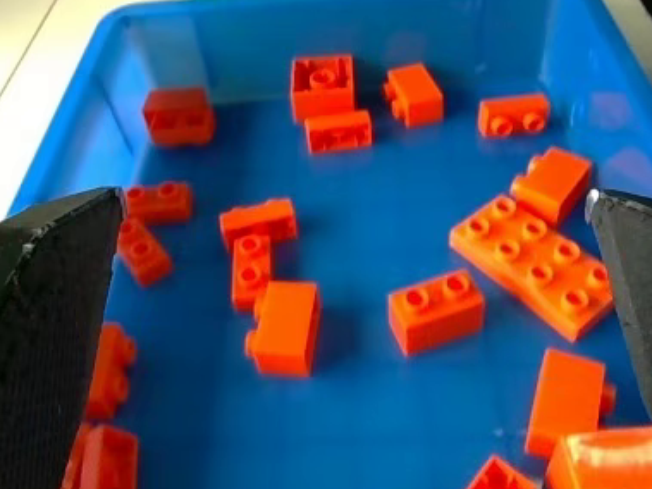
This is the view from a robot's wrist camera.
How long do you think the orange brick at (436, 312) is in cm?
My estimate is 3.3 centimeters.
